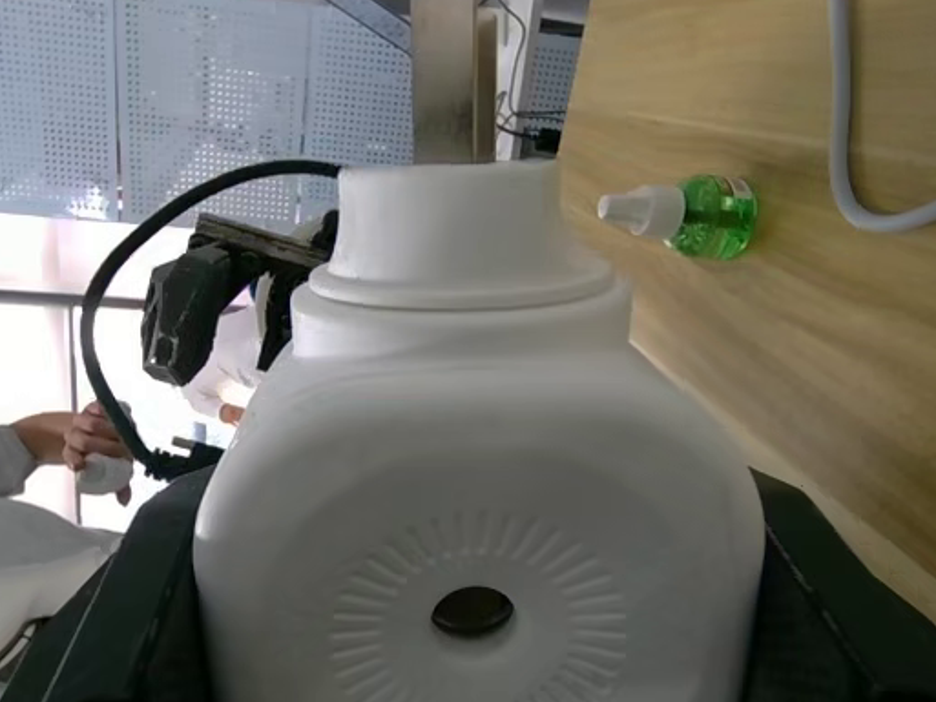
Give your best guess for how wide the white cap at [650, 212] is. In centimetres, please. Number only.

2.5

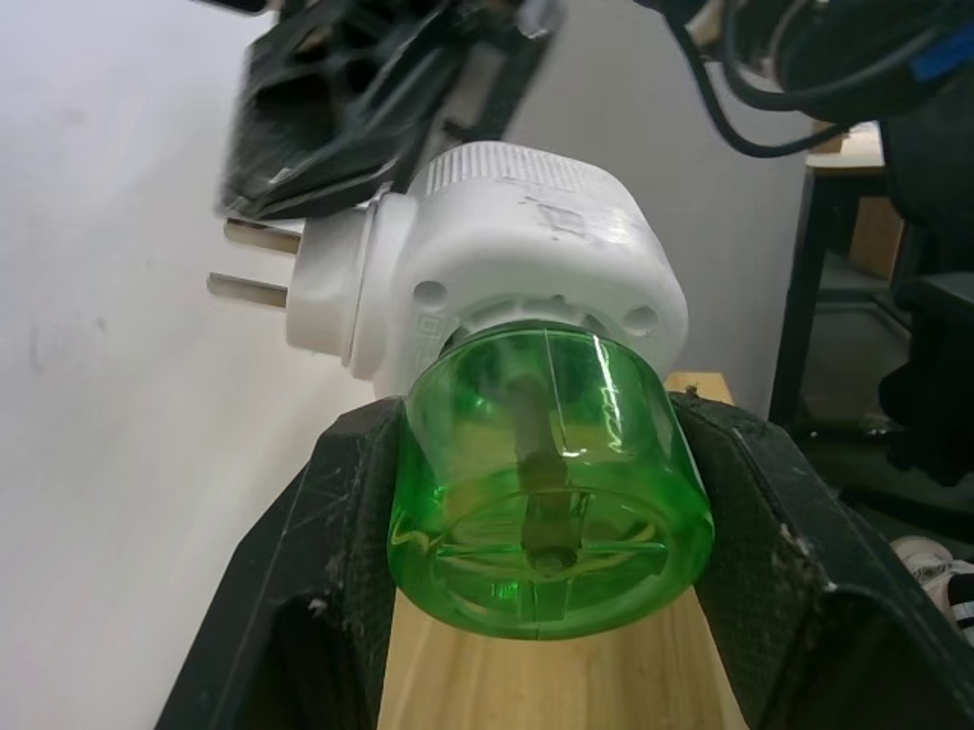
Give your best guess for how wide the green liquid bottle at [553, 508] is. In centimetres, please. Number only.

4.0

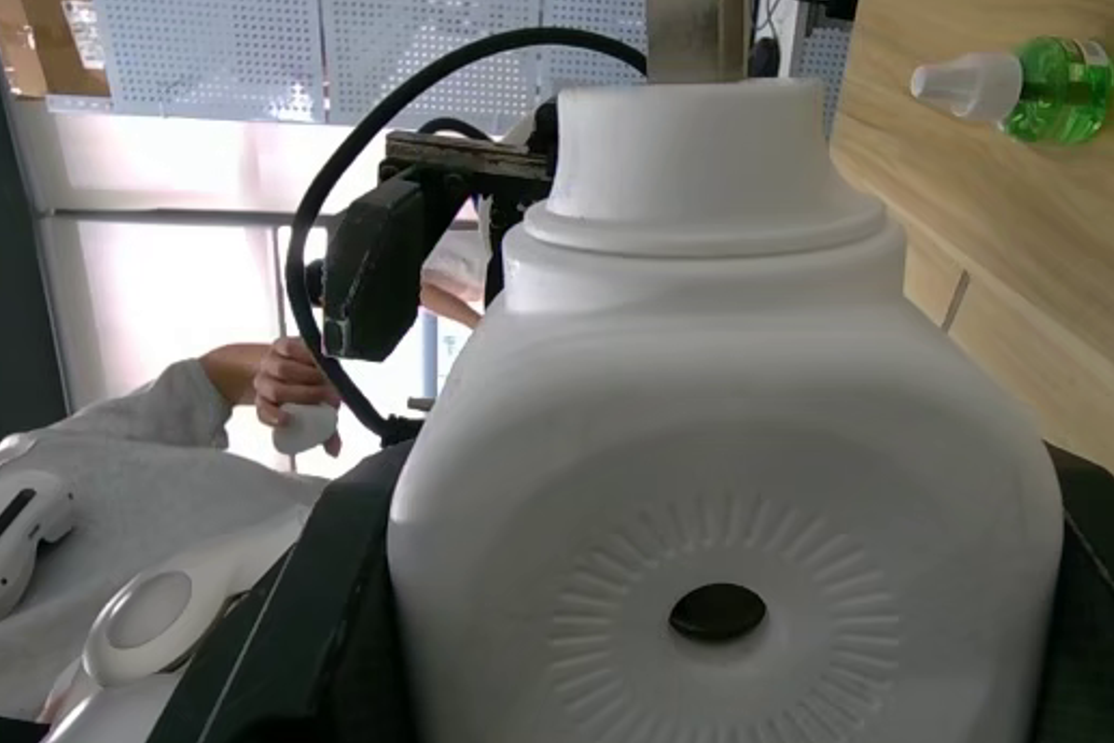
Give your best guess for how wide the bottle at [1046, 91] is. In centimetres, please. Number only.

3.5

